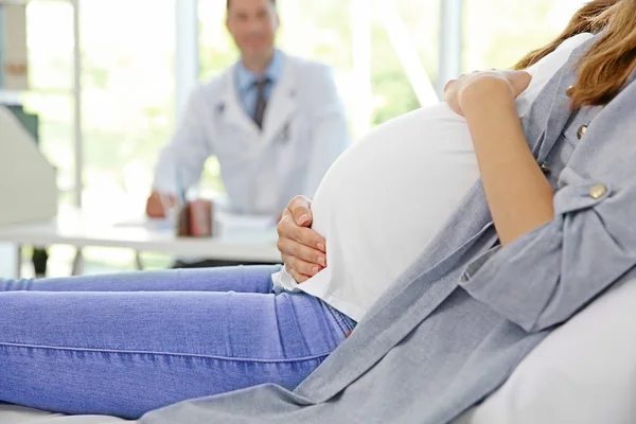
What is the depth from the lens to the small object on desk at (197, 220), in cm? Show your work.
Edge pixels: (197, 198), (197, 237)
Actual span across the line of sight ≈ 10.9 cm
Span in the image = 237 - 198 = 39 px
Focal length ≈ 900 px
Distance = focal length × actual span / span in the image = 900 × 10.9 / 39 = 251.5 cm
